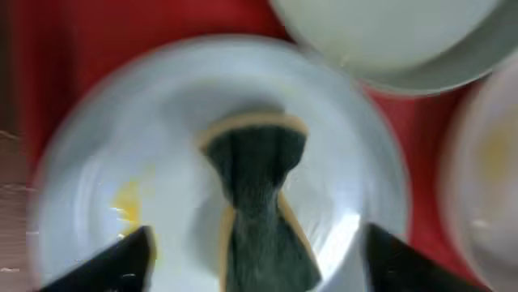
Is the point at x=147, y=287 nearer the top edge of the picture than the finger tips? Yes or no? no
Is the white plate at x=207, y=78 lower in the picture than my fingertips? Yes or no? no
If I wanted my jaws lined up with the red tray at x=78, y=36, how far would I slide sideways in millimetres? left 90
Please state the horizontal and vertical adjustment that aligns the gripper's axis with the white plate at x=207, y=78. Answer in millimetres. left 27 / up 43
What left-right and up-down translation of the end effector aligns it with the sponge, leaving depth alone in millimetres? left 2 / up 22
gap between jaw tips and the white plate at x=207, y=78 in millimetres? 87
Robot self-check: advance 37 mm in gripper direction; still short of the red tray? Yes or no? yes
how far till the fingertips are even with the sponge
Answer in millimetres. 34
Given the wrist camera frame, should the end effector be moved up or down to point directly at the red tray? up
